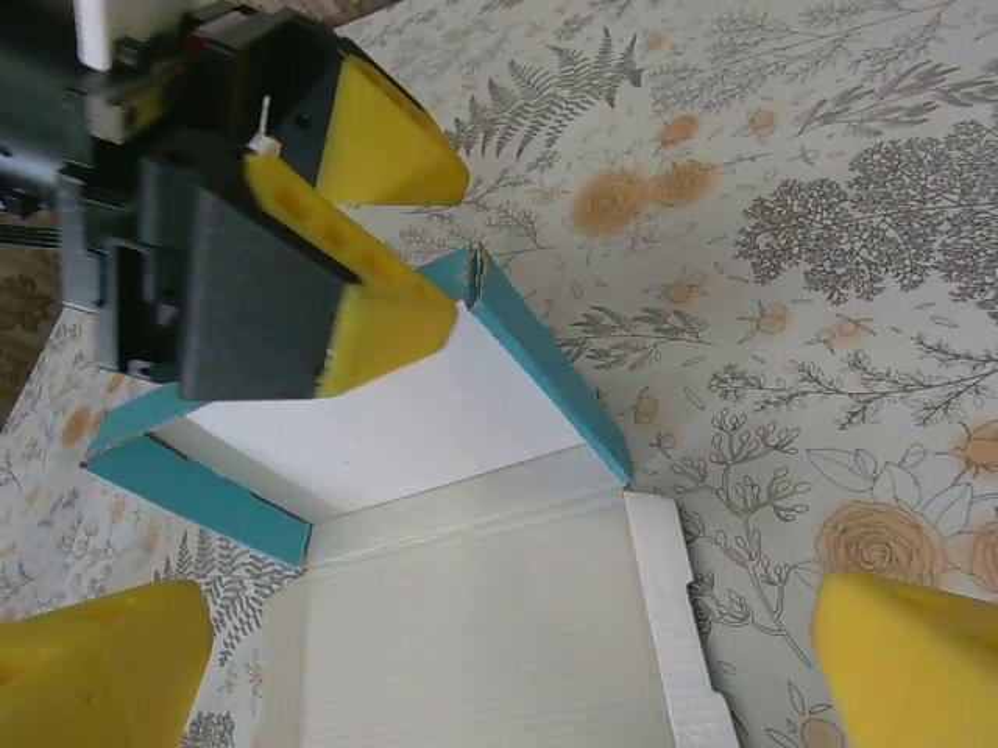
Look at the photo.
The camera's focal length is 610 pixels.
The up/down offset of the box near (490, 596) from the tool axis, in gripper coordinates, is 5.7 inches down.
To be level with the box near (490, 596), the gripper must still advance 5.7 inches.
